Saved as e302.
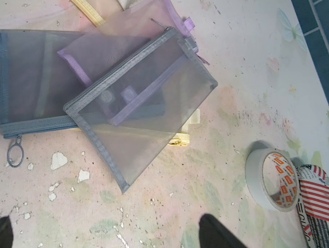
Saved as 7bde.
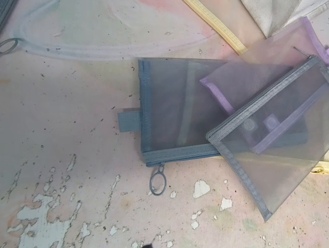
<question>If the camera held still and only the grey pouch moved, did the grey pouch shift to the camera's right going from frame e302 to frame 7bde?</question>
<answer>Yes.</answer>
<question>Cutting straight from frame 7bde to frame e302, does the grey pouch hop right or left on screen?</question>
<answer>Left.</answer>
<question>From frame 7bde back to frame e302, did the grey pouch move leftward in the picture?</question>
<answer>Yes.</answer>
